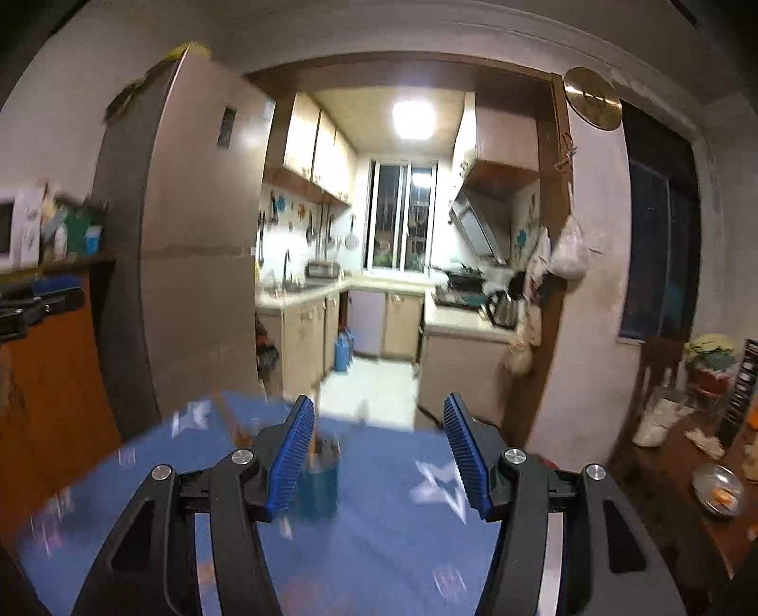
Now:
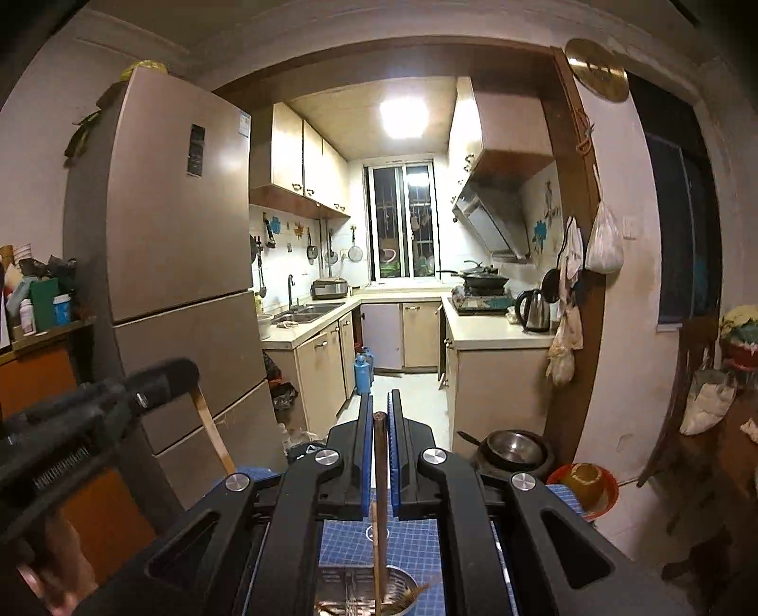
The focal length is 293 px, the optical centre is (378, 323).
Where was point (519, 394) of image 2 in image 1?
[480, 383]
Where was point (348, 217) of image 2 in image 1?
[350, 206]
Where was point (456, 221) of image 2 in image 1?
[451, 223]
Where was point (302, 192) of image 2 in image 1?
[310, 177]
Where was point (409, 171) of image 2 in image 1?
[413, 171]
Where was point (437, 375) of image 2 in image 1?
[412, 365]
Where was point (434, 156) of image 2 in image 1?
[438, 159]
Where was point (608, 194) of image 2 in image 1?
[579, 210]
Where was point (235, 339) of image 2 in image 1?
[234, 291]
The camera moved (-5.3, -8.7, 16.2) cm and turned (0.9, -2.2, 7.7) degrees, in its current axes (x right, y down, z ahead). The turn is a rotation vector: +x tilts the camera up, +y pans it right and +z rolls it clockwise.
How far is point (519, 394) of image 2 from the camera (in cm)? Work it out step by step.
In image 1: (480, 383)
Lens distortion: too large to triangulate
Depth by eye ≈ 129.9 cm
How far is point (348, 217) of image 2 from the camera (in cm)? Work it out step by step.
In image 1: (350, 206)
Lens distortion: small
Corrected for the turn = (350, 206) rotated by (-0.9, 2.2, -7.7) degrees = (346, 216)
Disparity in x = 346 − 348 = -2 px, too small to triangulate
Depth by eye ≈ 305.7 cm
